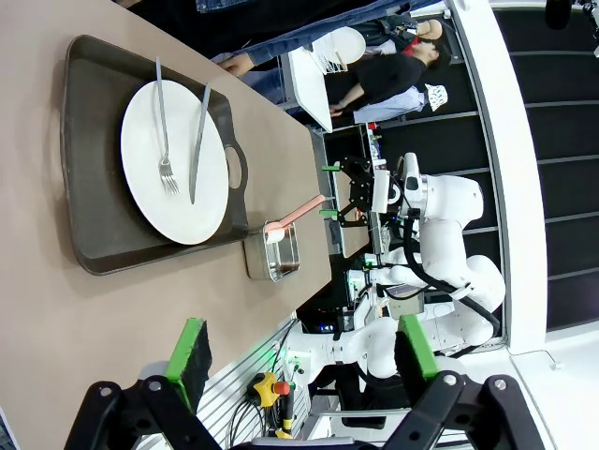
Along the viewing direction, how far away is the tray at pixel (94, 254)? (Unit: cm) 34.1 cm.
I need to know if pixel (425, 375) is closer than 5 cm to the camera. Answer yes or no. No.
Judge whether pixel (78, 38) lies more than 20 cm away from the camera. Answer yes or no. Yes.
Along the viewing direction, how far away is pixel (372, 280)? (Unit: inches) 87.8 in.
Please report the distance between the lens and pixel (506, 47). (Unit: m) 3.629 m.
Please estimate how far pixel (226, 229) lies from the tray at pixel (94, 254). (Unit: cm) 30.1 cm.
